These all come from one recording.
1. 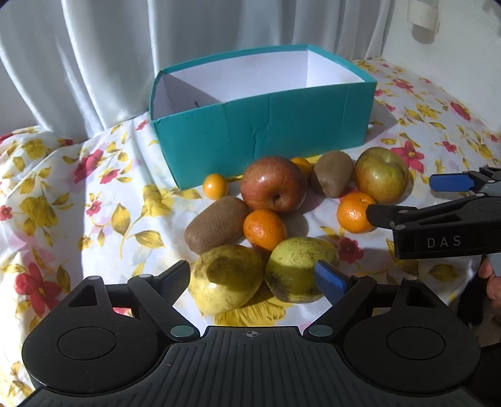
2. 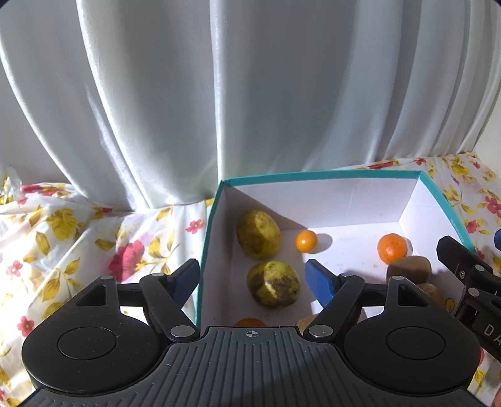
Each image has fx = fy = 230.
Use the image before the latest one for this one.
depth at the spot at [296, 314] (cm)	19.1
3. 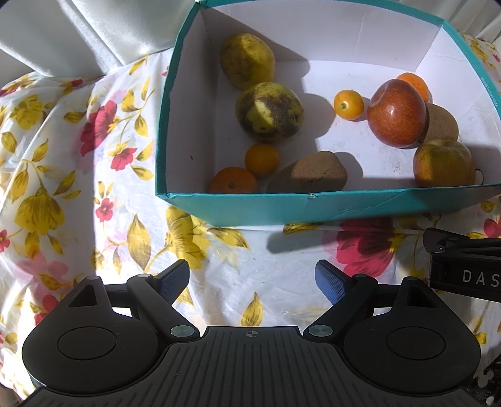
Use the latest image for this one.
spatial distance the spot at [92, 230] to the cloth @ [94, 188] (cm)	5.3
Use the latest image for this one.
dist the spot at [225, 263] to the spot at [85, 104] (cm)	32.6
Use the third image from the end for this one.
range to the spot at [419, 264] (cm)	19.9
